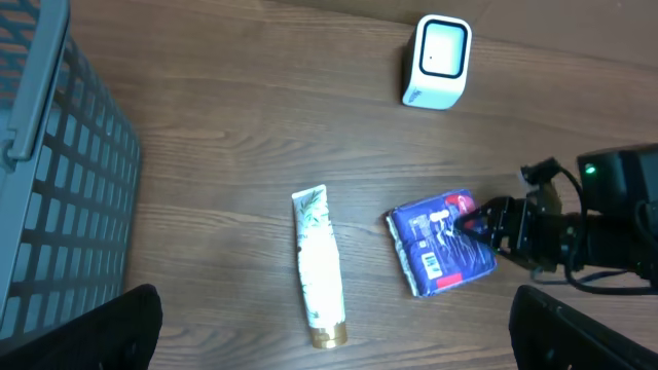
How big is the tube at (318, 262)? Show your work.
Actual span ~ 21.3 cm
Edge pixels: (310, 188), (328, 348)
Apparent span = sqrt((328 - 310)**2 + (348 - 188)**2) = 161 px
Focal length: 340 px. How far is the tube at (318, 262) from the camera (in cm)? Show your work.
Distance from the camera = focal length * actual span / apparent span = 340 * 21.3 / 161 = 45.0 cm
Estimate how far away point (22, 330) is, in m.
0.24
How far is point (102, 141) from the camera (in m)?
0.35
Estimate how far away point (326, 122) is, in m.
0.54
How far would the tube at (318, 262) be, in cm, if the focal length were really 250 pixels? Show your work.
Distance from the camera = focal length * actual span / apparent span = 250 * 21.3 / 161 = 33.1 cm
